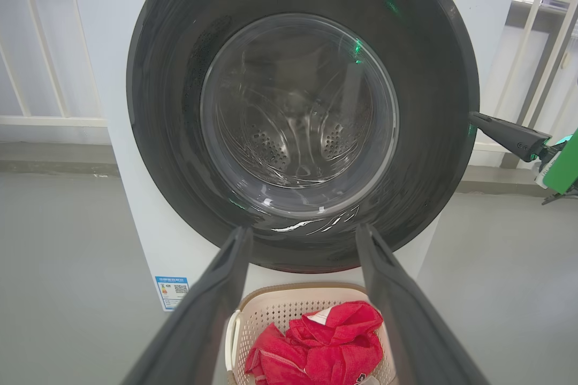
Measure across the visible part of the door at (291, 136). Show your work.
Physical span ≈ 49.2 cm
Endpoints: (134, 136), (474, 136)
Span in the image = 474 − 134 = 340 px
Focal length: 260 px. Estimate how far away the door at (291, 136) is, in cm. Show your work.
Distance = focal length × physical span / span in the image = 260 × 49.2 / 340 = 37.6 cm
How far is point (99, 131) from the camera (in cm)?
134.7
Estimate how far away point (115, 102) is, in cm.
38.8
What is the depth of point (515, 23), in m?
1.228
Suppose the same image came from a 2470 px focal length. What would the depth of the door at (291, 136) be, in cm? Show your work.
Distance = focal length × physical span / span in the image = 2470 × 49.2 / 340 = 357.4 cm
